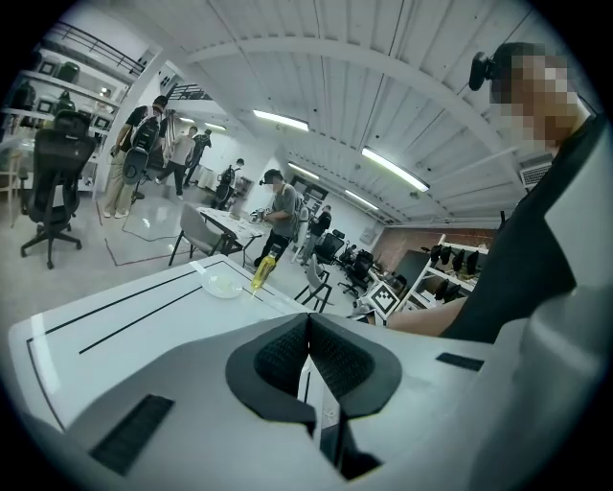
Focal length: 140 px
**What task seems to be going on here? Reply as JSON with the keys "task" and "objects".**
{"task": "possibly handling items on a table with a gripper, though the exact task is unclear", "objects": ["white plate", "yellow object"]}

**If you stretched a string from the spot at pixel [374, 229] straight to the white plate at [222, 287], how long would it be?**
5.23 m

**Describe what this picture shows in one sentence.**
A fisheye view over a gripper's dark jaws shows a white table with a plate and a yellow object on it, in a bright workshop-like room with several people, chairs and shelves.

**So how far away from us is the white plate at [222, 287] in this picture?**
0.47 m

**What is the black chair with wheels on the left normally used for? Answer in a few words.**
Sitting at a desk

